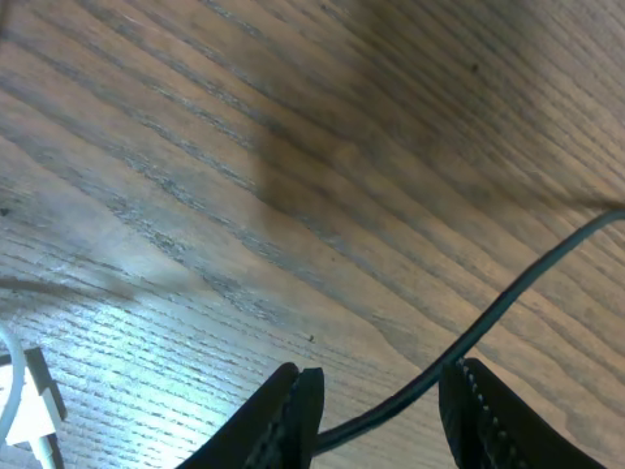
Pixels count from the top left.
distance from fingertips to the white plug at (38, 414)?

around 4.6 inches

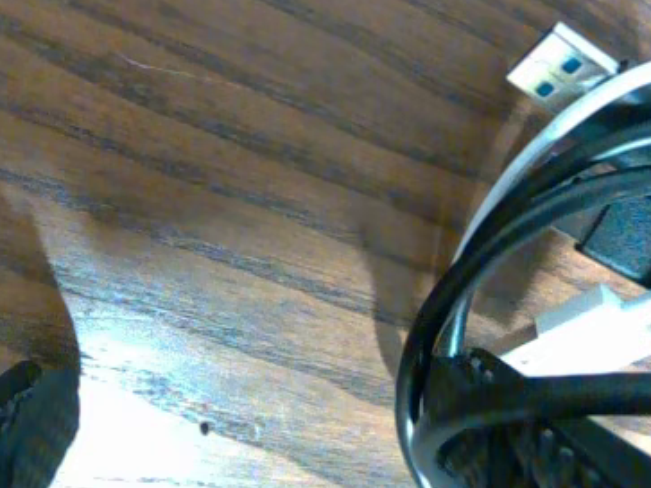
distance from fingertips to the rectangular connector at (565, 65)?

around 3.1 inches

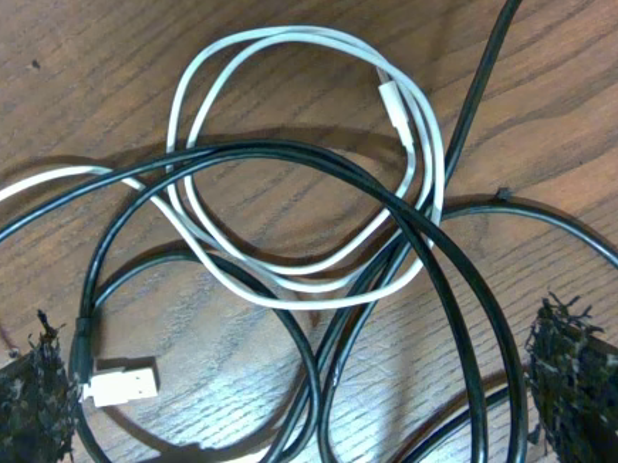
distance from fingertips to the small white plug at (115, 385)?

around 5.0 inches

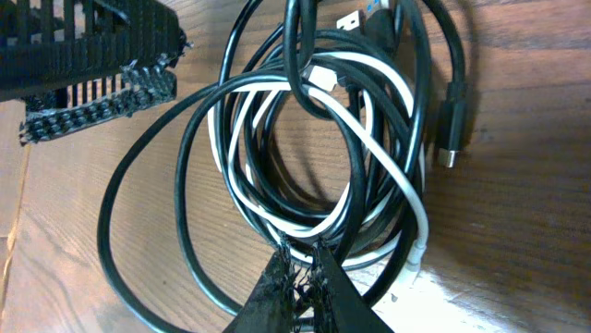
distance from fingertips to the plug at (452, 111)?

around 3.3 inches

